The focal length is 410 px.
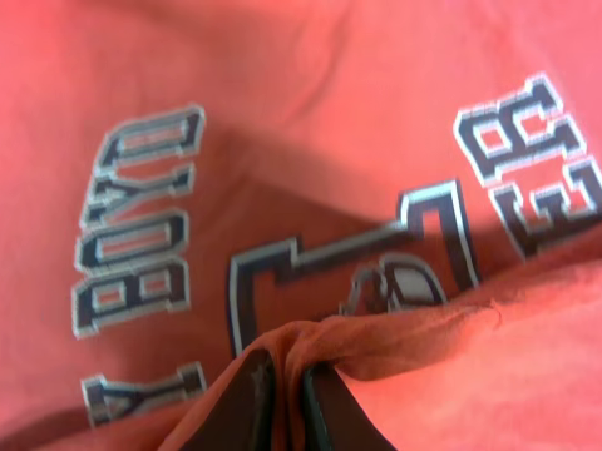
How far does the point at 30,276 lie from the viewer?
16.1cm

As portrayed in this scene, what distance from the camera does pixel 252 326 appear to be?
0.160m

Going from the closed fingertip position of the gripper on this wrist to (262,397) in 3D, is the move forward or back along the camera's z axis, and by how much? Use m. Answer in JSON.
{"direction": "back", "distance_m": 0.023}

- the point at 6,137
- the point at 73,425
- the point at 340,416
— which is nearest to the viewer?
the point at 340,416

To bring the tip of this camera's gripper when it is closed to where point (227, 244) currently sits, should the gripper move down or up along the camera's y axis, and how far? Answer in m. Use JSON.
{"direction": "up", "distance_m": 0.026}

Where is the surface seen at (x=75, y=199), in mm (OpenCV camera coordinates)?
(-95, -11, 169)

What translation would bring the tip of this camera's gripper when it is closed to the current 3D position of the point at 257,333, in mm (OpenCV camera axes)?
(-13, 9, 64)

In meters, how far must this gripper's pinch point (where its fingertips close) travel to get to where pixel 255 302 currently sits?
0.069

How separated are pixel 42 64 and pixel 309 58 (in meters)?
0.122

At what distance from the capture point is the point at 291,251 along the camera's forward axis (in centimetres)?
16.8

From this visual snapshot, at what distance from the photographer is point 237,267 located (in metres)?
0.165

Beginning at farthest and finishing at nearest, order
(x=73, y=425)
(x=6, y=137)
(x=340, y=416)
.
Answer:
(x=6, y=137)
(x=73, y=425)
(x=340, y=416)

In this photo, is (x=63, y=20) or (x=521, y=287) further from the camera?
(x=63, y=20)

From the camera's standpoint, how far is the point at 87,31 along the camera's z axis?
18.6 cm

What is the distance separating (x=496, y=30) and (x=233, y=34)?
4.97 inches

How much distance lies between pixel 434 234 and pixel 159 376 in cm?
12.4

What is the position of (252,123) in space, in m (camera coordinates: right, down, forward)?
(-0.022, -0.045, 0.181)

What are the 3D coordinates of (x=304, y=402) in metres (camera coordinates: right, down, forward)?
(0.001, 0.034, 0.078)

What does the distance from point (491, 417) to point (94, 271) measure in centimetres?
16.5

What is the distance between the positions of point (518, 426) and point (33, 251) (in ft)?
0.671

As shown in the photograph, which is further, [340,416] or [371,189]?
[371,189]

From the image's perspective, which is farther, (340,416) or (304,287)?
(304,287)

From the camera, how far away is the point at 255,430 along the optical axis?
0.208ft

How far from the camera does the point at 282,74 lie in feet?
0.613

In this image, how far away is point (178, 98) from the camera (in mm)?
181

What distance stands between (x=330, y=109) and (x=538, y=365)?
13.4 centimetres

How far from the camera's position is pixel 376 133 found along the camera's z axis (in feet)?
0.600
